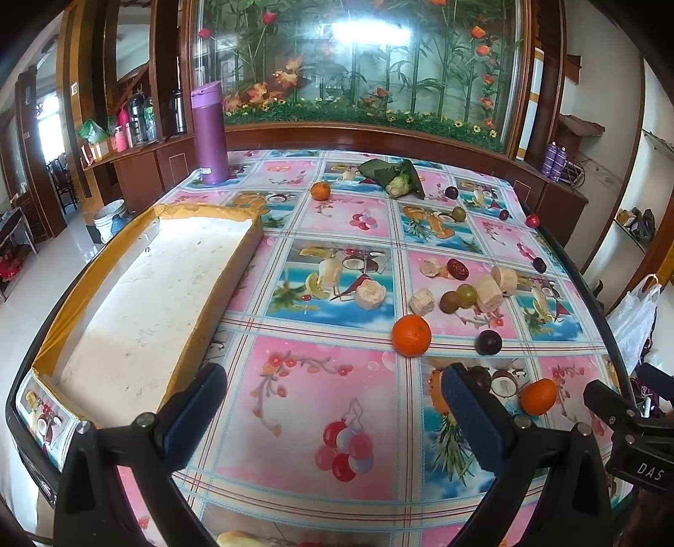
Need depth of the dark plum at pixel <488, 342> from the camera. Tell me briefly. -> About 20.3 cm.
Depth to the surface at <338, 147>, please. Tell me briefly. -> Somewhere near 116.0 cm.
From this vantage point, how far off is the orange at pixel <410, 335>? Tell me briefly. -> Its depth is about 19.7 cm.
